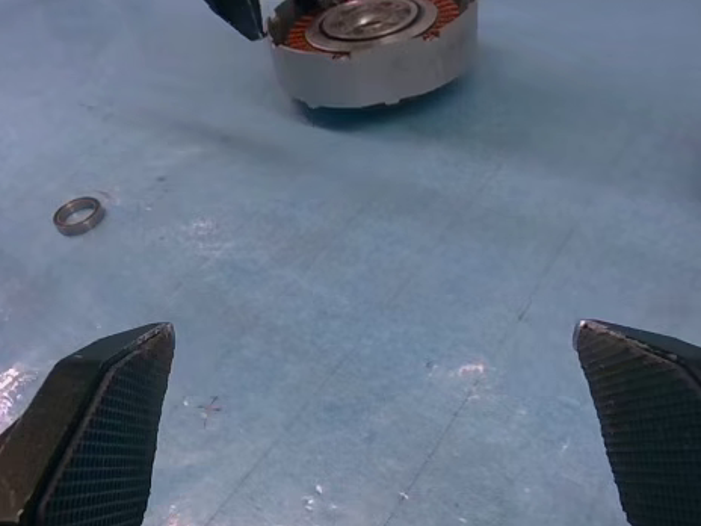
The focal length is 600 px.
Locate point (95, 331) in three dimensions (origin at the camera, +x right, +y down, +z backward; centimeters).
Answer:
(-8.7, 2.4, -19.8)

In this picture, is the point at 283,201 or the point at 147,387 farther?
the point at 283,201

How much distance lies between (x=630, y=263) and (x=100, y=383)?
17.0cm

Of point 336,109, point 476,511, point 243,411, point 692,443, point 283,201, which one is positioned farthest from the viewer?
point 336,109

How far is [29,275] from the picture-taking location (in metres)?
0.223

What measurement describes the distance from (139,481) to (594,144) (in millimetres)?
216

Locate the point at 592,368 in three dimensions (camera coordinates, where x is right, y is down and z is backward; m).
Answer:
(0.040, 0.017, -0.101)

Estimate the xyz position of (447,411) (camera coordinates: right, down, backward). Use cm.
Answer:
(2.6, 4.1, -16.4)

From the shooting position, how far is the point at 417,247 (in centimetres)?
21.1

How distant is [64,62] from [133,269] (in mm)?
222

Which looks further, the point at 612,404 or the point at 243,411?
the point at 243,411

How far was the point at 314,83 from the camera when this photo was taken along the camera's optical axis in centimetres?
25.6

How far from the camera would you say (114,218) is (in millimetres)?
242

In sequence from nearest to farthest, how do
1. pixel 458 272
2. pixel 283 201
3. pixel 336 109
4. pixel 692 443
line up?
pixel 692 443 < pixel 458 272 < pixel 283 201 < pixel 336 109

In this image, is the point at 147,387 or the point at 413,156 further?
the point at 413,156

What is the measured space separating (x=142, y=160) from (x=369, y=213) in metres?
0.116

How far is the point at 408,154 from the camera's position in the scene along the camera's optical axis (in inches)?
9.87

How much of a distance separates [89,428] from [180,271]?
0.151 metres

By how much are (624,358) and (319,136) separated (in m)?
0.199

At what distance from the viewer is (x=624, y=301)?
0.184 metres

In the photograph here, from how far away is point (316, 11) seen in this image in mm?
297

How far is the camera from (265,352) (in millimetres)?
185

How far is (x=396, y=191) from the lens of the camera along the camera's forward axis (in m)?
0.234
